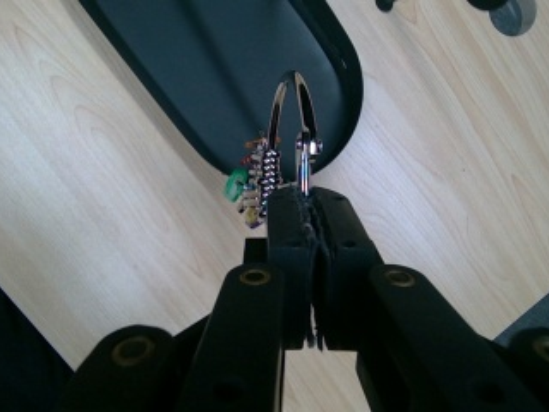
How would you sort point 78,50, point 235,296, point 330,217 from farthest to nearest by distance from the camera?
point 78,50 > point 330,217 > point 235,296

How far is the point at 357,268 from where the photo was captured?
0.265 ft

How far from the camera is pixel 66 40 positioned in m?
0.300

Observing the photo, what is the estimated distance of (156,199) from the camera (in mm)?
318

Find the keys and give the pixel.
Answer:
[254, 184]

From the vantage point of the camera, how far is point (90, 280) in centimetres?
31.4

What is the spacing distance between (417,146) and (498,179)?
3.51 inches

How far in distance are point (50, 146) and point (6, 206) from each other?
6.1cm

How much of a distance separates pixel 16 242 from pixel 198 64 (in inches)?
8.31

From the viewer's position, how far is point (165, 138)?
31.6 centimetres

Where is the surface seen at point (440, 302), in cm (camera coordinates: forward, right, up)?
(6.6, 2.9, -1.7)

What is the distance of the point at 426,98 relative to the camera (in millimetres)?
344

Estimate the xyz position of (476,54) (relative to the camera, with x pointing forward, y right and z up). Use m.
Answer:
(0.348, 0.189, 0.143)

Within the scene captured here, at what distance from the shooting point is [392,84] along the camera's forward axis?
33.9cm

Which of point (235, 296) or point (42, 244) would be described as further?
point (42, 244)

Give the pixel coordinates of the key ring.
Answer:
(294, 129)

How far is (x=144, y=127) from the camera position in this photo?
1.027 feet

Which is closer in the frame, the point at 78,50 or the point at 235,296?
the point at 235,296
